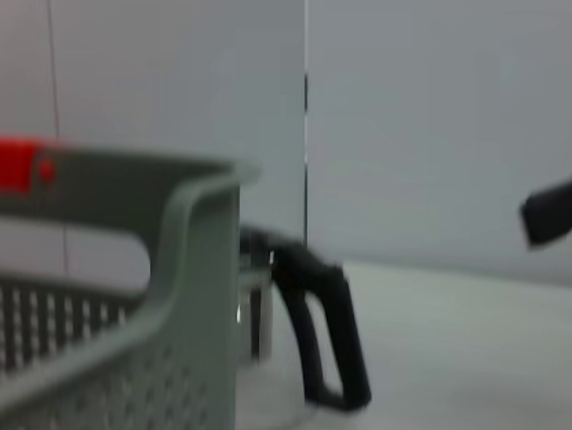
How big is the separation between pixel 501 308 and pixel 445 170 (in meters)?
0.18

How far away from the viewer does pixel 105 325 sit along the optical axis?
0.38m

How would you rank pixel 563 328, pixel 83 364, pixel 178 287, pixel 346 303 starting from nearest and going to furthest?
pixel 83 364
pixel 178 287
pixel 346 303
pixel 563 328

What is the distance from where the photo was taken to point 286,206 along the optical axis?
92.9 centimetres

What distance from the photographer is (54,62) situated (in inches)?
34.14

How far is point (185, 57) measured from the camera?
823 millimetres

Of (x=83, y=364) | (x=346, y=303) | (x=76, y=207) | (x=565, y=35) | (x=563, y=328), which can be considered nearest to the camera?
(x=83, y=364)

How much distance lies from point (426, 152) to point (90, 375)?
2.273 ft

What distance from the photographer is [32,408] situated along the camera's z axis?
20.6 centimetres

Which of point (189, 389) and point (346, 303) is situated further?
point (346, 303)

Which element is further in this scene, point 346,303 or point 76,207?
point 346,303

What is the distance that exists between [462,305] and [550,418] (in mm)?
233

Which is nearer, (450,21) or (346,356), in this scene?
(346,356)

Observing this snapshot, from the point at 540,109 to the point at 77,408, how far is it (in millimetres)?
696

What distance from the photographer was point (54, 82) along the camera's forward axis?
86.9cm

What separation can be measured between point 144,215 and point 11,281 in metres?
0.09

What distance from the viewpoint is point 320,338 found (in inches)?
23.19

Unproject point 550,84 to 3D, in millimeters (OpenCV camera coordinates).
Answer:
(259, -128, 822)

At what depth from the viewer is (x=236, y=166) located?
0.31m

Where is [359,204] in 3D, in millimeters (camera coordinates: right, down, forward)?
(80, -11, 919)

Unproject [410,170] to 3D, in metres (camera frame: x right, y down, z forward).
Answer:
(0.132, -0.048, 0.890)

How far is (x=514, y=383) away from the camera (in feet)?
1.93

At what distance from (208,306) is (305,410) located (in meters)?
0.27
